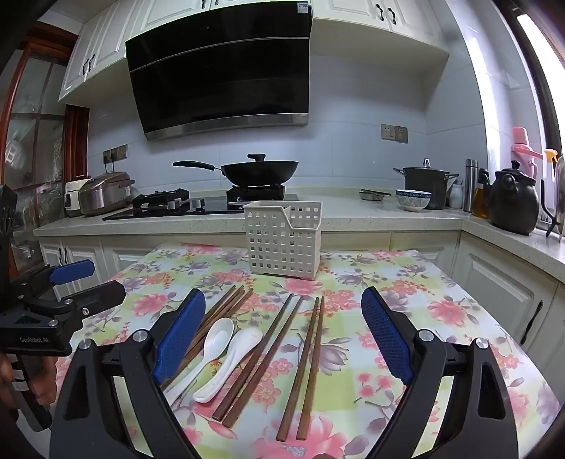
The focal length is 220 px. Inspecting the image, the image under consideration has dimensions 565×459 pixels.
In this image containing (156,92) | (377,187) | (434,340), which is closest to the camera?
(434,340)

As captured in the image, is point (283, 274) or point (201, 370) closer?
point (201, 370)

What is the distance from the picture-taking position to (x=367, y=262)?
1.649ft

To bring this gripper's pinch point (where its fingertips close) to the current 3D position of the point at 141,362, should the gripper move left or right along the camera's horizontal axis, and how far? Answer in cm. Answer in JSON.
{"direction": "left", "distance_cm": 5.1}

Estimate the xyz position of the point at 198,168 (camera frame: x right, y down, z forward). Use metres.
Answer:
(-0.481, -0.362, 1.122)

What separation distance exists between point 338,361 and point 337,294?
16.0cm

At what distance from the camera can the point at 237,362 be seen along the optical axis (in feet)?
0.72

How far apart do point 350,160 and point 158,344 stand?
1.19 meters

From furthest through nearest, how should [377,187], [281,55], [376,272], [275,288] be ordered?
1. [377,187]
2. [281,55]
3. [376,272]
4. [275,288]

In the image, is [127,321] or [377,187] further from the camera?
[377,187]

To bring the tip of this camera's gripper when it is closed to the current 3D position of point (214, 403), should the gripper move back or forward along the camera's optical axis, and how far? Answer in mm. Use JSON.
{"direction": "forward", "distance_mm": 35}

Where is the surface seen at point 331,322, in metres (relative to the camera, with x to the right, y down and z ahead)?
(0.070, 0.132, 0.297)

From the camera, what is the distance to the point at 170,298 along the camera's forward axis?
1.180 ft

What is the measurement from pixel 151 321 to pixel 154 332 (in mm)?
283

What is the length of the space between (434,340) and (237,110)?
1.11m

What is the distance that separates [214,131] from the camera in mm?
1062

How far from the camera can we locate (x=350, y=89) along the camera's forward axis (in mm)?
978

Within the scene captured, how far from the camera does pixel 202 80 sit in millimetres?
789

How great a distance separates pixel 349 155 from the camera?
3.559 feet

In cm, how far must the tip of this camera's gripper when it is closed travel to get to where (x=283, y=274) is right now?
33.2

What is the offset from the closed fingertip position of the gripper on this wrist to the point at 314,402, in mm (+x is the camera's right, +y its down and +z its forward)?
(30, 133, 40)

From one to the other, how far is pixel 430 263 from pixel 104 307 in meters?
0.61

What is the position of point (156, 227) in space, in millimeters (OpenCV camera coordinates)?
(-390, -19, 587)

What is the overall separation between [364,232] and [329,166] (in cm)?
63.0

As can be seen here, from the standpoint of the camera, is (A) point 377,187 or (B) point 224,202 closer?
(B) point 224,202

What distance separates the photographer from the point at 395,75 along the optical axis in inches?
36.46

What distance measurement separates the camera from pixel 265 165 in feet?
2.33
